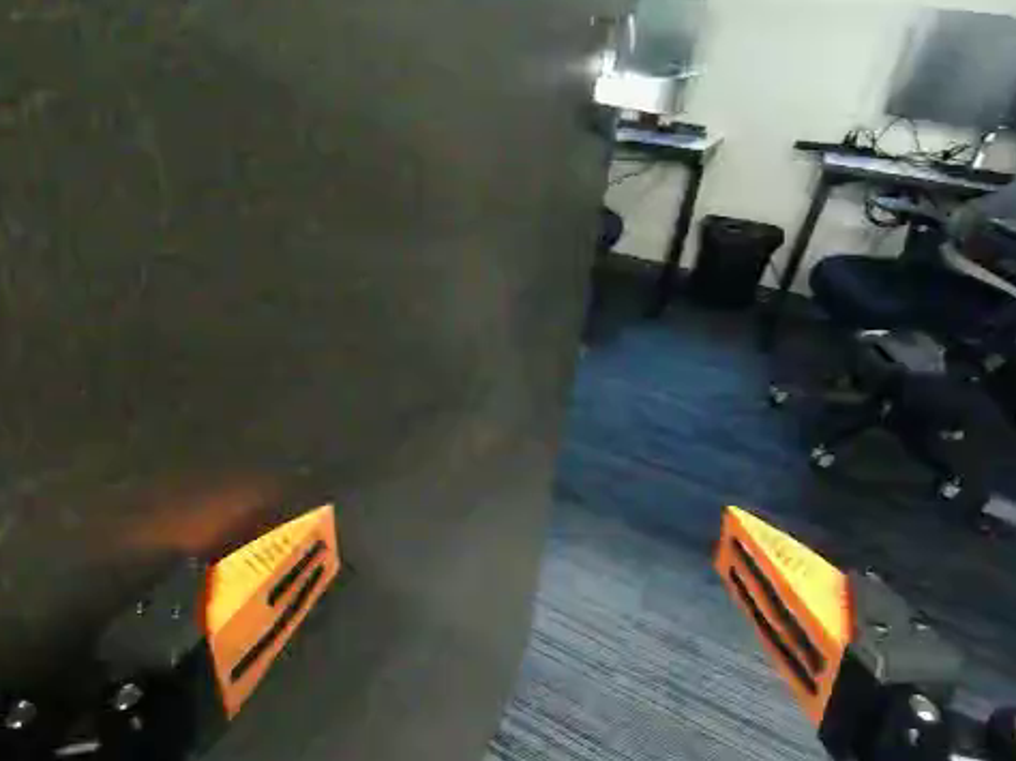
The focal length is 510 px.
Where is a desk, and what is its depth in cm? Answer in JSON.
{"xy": [894, 168], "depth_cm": 198.8}
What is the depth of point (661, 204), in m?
2.794
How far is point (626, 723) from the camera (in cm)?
95.9
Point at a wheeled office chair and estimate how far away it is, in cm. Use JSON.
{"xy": [991, 258], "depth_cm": 143.7}
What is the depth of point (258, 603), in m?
0.138
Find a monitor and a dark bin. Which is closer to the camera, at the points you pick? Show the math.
Monitor: pixel (967, 78), depth ≈ 192.6 cm
Dark bin: pixel (736, 258), depth ≈ 253.6 cm
Depths: 192.6 < 253.6
Closer to the camera: monitor
